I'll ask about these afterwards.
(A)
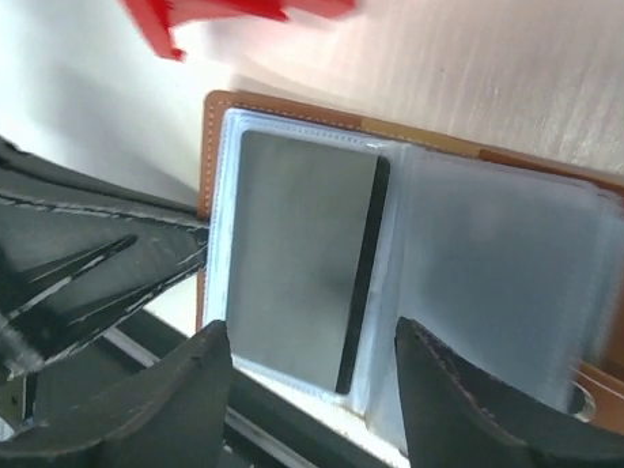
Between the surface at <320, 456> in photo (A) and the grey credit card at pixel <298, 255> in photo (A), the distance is 91 mm.
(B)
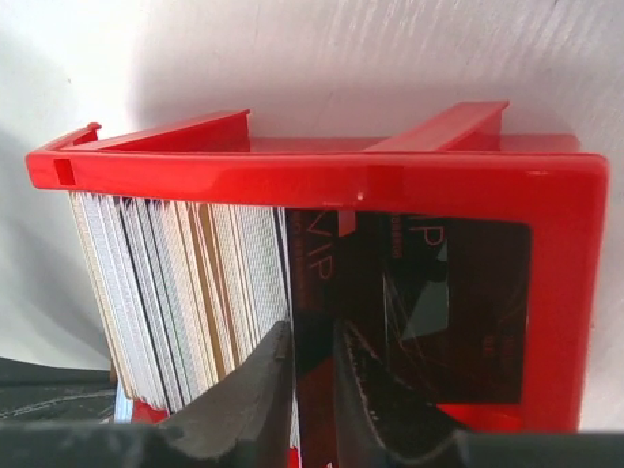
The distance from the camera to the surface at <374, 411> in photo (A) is 182 mm.
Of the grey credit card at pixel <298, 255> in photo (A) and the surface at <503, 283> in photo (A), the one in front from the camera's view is the surface at <503, 283> in photo (A).
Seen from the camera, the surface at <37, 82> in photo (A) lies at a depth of 262 mm.
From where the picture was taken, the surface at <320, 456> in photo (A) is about 214 mm away.
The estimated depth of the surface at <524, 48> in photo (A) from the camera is 142 mm.
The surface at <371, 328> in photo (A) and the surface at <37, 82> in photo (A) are 208 mm apart.
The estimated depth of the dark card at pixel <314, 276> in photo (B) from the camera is 133 mm.
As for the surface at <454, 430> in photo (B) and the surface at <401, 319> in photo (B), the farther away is the surface at <401, 319> in photo (B).
